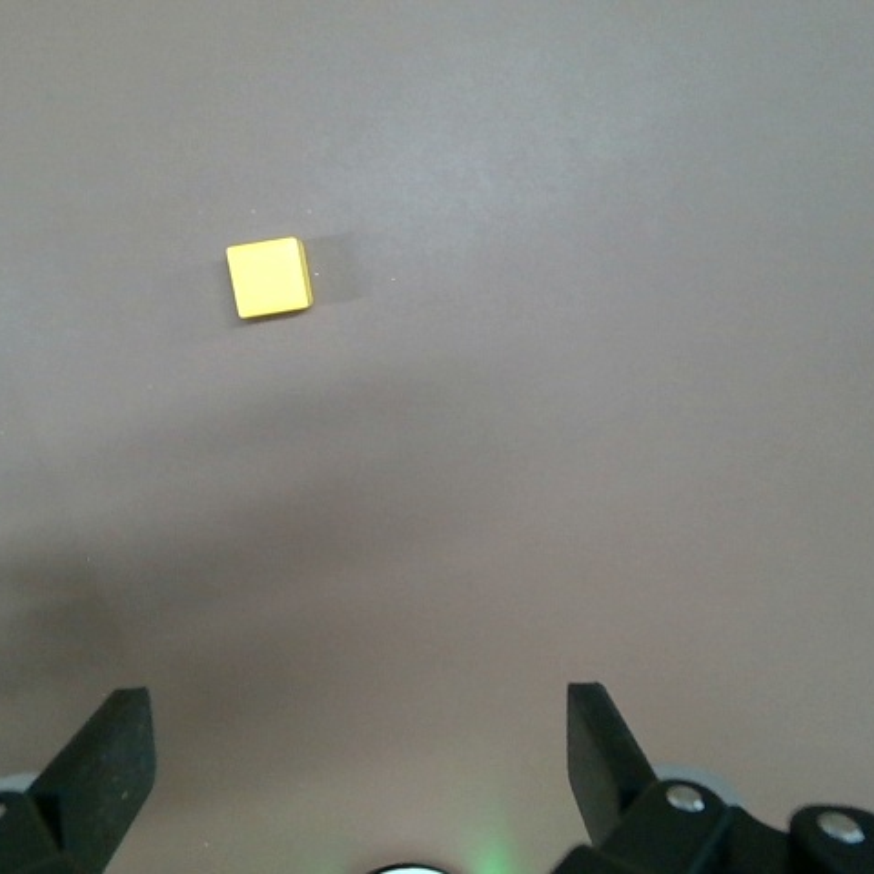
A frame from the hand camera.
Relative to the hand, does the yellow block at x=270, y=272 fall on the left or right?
left
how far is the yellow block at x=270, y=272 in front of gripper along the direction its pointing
14.0 inches
